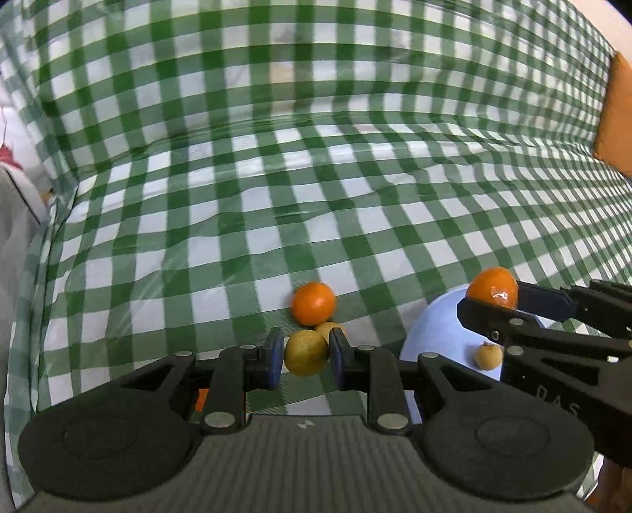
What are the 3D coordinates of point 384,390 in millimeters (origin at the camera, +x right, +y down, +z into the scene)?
(21, 35, 74)

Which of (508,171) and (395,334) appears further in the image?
(508,171)

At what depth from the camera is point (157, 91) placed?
30.2 centimetres

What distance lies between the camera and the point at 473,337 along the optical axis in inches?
9.86

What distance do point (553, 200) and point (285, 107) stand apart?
0.498 m

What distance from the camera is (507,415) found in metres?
0.052

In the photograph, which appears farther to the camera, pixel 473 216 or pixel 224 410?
pixel 473 216

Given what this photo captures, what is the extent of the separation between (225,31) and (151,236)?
0.888 feet

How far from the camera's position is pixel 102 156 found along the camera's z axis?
32.8 centimetres

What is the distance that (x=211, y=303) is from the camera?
0.256 meters

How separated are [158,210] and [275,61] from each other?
0.248 m

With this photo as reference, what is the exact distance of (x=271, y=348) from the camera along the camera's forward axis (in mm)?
113

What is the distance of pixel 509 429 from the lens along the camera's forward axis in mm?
47

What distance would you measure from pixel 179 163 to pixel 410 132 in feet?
1.153

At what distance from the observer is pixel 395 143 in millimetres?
395

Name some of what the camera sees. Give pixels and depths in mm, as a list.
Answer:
- small yellow-green round fruit (306, 352): 135 mm

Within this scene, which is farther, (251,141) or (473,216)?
(251,141)

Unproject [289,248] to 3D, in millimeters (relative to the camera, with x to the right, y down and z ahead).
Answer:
(-18, -15, 292)
